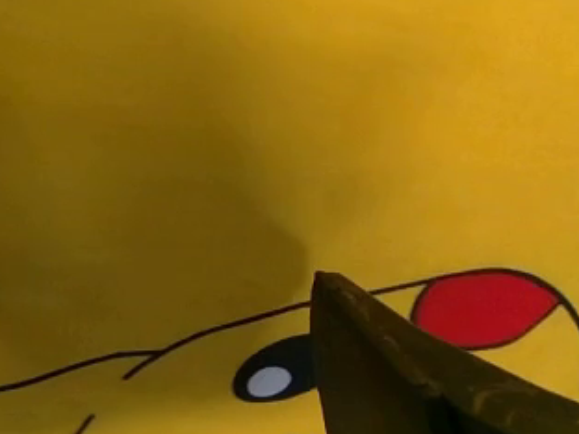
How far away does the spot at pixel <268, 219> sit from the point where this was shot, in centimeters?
about 15.1 cm
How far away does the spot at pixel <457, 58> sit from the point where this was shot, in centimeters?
about 14.3 cm
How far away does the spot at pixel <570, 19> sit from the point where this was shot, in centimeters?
about 14.6 cm
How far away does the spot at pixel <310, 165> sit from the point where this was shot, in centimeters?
about 14.7 cm
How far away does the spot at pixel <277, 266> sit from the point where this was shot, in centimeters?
about 15.9 cm
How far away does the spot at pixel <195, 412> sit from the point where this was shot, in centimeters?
about 17.9 cm
